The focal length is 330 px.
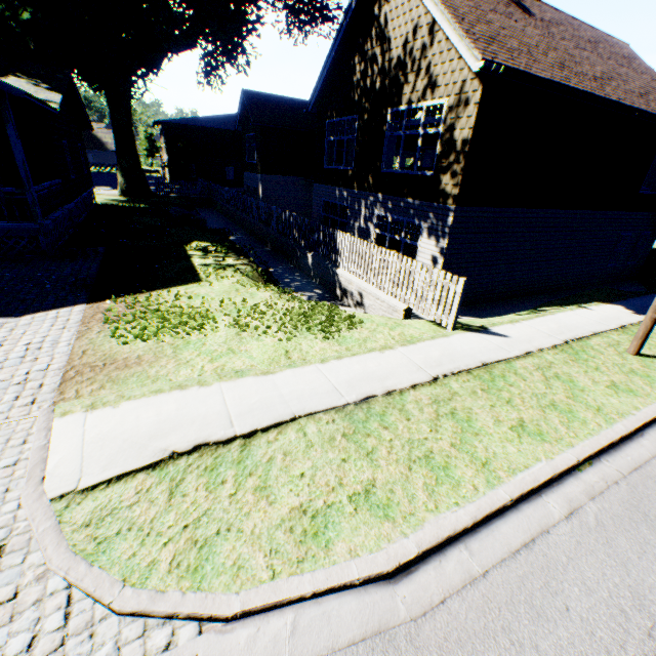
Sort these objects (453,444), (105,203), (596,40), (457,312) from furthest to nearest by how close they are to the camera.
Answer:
(105,203)
(596,40)
(457,312)
(453,444)

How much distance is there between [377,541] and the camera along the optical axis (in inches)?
122

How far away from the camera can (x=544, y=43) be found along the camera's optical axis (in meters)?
11.1

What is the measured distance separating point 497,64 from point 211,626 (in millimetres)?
11954

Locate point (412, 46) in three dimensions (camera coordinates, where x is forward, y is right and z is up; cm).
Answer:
(1059, 273, 908)

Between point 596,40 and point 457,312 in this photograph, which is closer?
point 457,312

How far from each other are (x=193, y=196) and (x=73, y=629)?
3414 cm

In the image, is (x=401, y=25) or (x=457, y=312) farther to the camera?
(x=401, y=25)

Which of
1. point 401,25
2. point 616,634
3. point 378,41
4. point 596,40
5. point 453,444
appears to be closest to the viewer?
point 616,634

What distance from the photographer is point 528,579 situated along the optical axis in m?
3.01

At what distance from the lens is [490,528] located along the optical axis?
11.3 feet

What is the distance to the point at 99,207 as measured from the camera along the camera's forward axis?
21.0 m

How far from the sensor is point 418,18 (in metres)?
10.2

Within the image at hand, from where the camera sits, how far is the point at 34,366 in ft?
17.6

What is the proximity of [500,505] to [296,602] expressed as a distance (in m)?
2.32

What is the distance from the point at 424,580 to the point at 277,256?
51.1ft

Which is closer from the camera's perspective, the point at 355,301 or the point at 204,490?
the point at 204,490

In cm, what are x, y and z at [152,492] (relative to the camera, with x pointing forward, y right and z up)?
(339, -182, -170)

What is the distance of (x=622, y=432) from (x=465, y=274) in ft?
24.9

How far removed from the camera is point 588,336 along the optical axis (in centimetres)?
783

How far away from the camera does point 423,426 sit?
15.0ft

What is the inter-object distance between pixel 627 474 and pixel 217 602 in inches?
198

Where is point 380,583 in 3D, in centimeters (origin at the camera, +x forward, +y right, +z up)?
(289, 46, -225)
